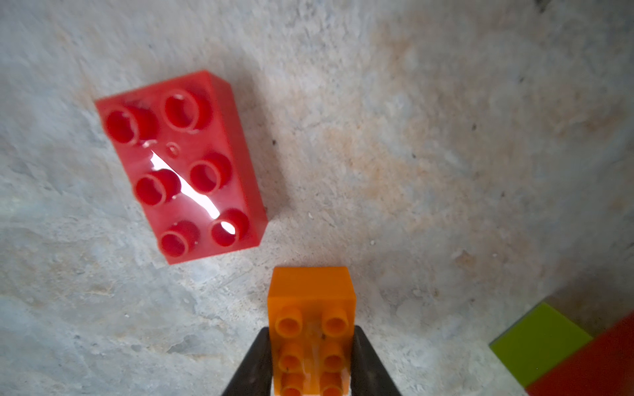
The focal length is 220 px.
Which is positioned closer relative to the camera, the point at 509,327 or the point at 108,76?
the point at 108,76

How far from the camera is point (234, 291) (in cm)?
10.2

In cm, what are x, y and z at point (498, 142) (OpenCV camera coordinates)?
(7.1, -2.3, 8.3)

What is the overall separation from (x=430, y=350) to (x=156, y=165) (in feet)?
0.460

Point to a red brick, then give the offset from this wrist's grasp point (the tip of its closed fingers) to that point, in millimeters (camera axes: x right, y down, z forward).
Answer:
(182, 168), offset (-36, -61, -32)

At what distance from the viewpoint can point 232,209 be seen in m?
0.068

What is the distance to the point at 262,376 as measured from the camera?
0.070 metres

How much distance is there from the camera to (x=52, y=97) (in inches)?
3.06

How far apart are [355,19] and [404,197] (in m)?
0.060

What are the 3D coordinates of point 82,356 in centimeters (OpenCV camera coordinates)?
(-11.6, 7.1, 11.4)

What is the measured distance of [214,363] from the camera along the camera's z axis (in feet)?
0.378

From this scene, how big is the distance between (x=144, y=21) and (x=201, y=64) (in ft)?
0.066

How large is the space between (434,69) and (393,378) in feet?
0.444

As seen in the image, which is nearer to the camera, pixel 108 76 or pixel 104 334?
pixel 108 76

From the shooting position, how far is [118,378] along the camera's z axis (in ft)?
0.389

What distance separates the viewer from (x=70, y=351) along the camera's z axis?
0.113 meters

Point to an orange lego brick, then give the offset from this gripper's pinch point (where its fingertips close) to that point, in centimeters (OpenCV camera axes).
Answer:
(310,301), offset (0.0, -2.0, -1.7)

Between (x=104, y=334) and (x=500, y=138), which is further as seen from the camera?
(x=104, y=334)

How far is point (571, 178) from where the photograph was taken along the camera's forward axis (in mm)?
87
